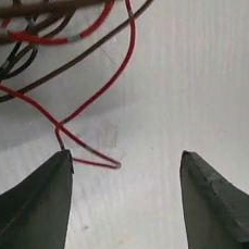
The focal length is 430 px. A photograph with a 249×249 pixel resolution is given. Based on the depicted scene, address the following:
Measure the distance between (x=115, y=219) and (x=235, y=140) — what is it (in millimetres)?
69

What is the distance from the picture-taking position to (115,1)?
150mm

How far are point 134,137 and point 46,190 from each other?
7.9 cm

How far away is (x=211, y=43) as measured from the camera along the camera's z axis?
0.575 feet

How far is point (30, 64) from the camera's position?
147mm

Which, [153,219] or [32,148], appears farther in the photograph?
[153,219]

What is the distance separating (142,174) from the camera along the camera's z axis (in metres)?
0.194

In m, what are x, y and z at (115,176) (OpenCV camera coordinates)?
(-0.004, 0.023, 0.188)

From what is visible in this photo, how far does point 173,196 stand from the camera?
0.686 feet

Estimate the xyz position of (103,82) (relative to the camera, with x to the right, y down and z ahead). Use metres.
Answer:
(-0.008, -0.016, 0.163)

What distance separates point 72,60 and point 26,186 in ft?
0.193

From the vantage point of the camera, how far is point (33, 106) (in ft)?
0.510

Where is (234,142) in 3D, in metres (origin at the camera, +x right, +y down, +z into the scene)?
(0.053, 0.009, 0.209)

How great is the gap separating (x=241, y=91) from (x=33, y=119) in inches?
3.78

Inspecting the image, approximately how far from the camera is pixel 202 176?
117mm

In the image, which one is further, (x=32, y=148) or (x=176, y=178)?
(x=176, y=178)

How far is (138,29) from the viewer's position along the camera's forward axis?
0.158 metres

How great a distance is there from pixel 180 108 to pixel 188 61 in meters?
0.021

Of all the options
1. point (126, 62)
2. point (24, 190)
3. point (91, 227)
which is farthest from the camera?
point (91, 227)

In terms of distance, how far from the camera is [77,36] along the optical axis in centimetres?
15.0

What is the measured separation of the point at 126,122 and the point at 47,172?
6.2 centimetres

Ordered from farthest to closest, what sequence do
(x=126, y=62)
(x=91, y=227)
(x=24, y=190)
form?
(x=91, y=227) → (x=126, y=62) → (x=24, y=190)
